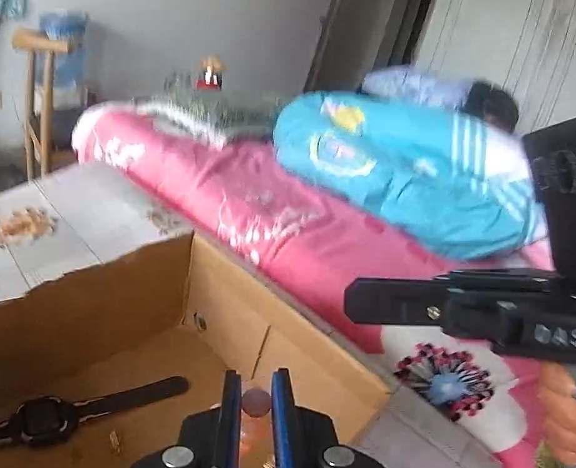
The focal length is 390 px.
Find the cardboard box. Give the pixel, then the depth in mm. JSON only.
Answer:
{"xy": [312, 365], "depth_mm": 278}

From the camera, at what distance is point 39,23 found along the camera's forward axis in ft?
4.44

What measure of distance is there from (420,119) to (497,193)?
0.758 feet

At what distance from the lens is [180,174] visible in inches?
24.49

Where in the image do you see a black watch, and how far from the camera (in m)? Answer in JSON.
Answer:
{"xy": [43, 423], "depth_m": 0.229}

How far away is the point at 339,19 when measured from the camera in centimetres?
268.4

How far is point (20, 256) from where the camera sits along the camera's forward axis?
0.41 meters

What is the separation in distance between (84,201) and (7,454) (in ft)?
1.36

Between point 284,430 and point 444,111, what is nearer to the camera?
point 284,430

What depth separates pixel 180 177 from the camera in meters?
0.62

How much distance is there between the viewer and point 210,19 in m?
2.04

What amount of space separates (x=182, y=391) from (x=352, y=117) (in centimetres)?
71.5

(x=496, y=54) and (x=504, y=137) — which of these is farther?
(x=496, y=54)

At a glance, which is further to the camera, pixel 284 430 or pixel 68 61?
pixel 68 61

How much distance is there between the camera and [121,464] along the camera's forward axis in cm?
23.6

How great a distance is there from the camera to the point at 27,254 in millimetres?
413

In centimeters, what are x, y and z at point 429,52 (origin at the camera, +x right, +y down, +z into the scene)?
(102.3, -132.1, 240.7)

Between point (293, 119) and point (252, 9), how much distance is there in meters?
1.82

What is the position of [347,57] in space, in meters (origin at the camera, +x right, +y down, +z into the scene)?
(0.520, -1.489, 2.964)
